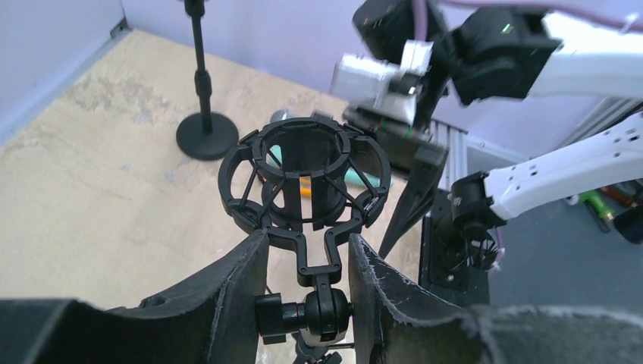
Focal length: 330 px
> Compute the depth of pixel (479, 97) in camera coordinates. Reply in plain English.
Estimated at 30.2 cm.
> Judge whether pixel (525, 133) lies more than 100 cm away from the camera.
No.
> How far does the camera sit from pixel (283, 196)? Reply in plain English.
Its depth is about 17.2 cm.
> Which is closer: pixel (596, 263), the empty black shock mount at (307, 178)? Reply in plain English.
Pretty sure it's the empty black shock mount at (307, 178).
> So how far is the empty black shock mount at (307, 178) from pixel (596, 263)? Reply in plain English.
About 75.4 cm apart.
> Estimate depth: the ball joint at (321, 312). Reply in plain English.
About 11.9 cm.
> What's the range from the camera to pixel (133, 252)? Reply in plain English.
Maybe 46.7 cm.
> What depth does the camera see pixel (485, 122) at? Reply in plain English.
I'd say 74.9 cm.
